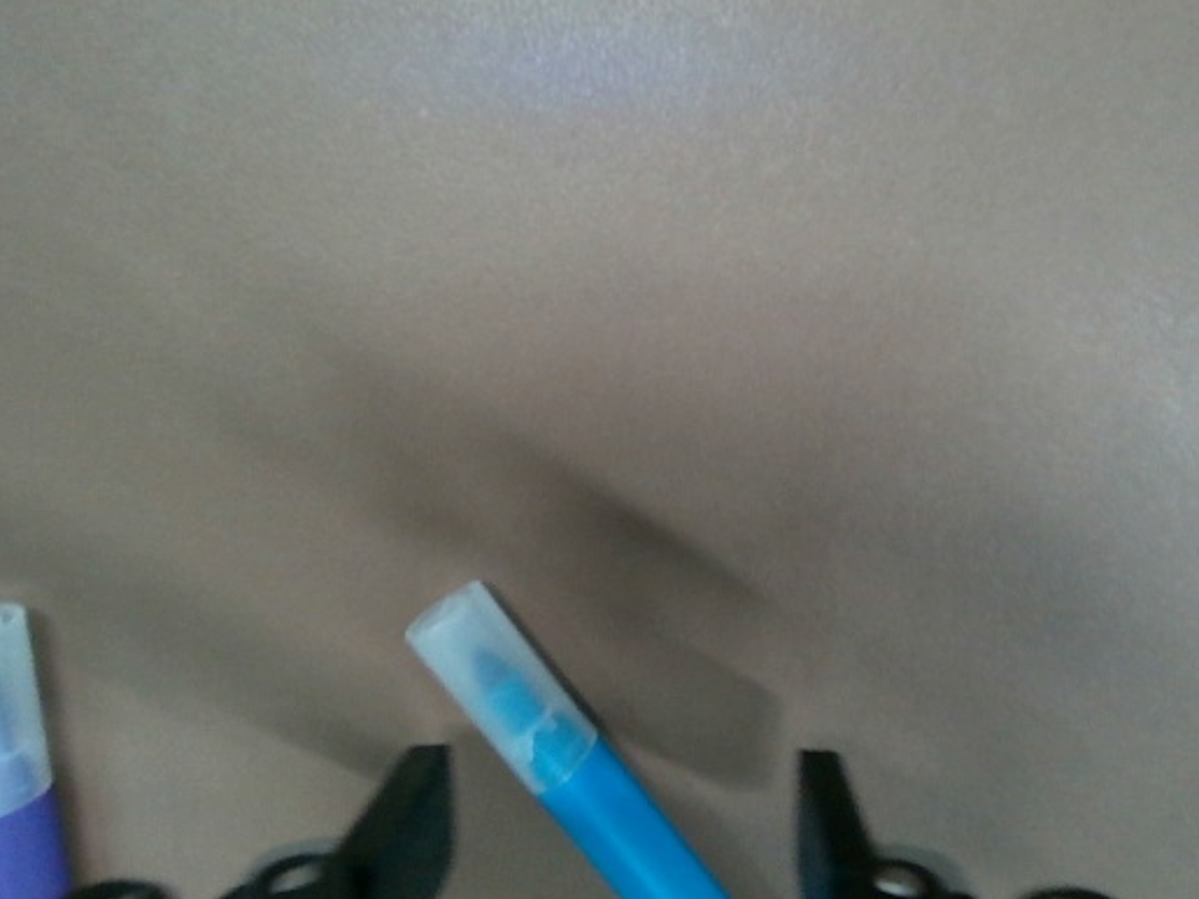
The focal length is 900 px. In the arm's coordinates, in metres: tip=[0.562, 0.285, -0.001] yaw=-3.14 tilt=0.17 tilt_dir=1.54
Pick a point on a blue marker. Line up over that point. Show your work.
Blue marker: at (604, 816)
Where the gripper would land: (630, 795)
Error right in the picture ≈ -0.005 m
Error up in the picture ≈ 0.000 m
Picture right, in the arm's axes = (cos(yaw), sin(yaw)) = (cos(-3.14), sin(-3.14)) = (-1.000, -0.002)
Picture up, in the arm's axes = (-sin(yaw), cos(yaw)) = (0.002, -1.000)
Move = error right × picture right + error up × picture up = -0.005 × (-1.000, -0.002) + 0.000 × (0.002, -1.000) = (0.005, 0.000) m
Goal = tip + move = (0.562, 0.285) + (0.005, 0.000) = (0.567, 0.285) m
Length of the move = √(0.005² + 0.000²) = 0.005 m
Lined up already (within 0.02 m)? 0.005 < 0.02, so yes
